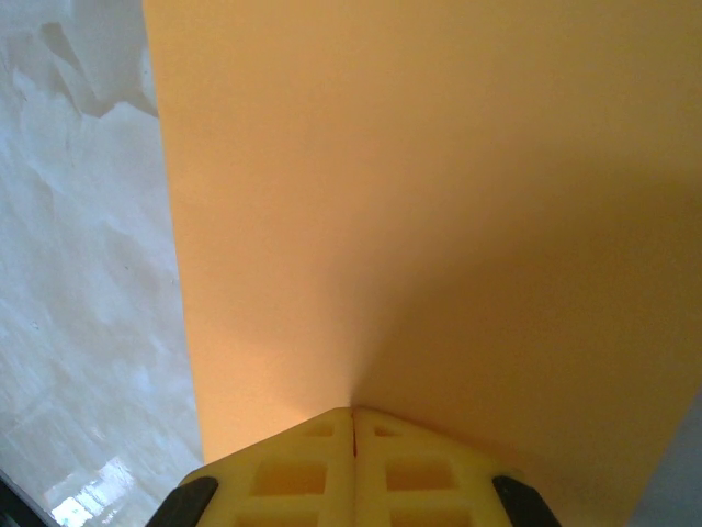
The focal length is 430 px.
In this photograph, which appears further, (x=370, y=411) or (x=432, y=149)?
(x=370, y=411)

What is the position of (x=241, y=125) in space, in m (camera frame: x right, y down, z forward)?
(-0.020, -0.026, 0.080)

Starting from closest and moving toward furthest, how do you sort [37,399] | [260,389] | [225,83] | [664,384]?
[664,384] < [225,83] < [260,389] < [37,399]

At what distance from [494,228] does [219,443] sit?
105 mm

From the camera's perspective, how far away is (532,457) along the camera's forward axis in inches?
2.86

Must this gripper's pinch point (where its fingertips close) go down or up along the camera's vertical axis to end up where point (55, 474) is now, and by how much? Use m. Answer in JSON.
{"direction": "down", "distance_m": 0.080}

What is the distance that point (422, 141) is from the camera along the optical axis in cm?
6.3

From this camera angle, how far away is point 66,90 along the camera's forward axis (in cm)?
10.5

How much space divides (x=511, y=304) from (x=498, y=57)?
3.4 cm

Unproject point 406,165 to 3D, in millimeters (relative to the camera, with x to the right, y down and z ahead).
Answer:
(8, -16, 66)

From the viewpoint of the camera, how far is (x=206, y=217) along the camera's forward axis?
0.310ft

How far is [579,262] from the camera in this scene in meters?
0.06

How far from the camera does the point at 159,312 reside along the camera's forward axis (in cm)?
11.9

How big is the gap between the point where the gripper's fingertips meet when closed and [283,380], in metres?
0.02

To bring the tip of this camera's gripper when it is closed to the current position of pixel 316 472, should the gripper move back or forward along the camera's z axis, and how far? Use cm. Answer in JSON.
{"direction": "back", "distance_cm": 2.3}

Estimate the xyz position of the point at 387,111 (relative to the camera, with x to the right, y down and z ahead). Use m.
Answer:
(0.005, -0.023, 0.064)

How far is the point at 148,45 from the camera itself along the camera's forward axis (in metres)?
0.09

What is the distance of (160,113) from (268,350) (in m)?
0.06

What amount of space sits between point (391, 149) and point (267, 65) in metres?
0.03

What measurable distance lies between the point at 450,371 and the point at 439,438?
0.01 m

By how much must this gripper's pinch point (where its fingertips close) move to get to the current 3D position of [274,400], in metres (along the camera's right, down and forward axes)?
(-0.019, -0.003, 0.012)

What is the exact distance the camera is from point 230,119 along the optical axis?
8.1 cm

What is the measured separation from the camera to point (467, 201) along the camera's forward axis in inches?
2.48

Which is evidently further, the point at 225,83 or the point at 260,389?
the point at 260,389

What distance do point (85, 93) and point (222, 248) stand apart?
2.03 inches

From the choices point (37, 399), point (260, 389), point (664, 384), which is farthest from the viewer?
point (37, 399)
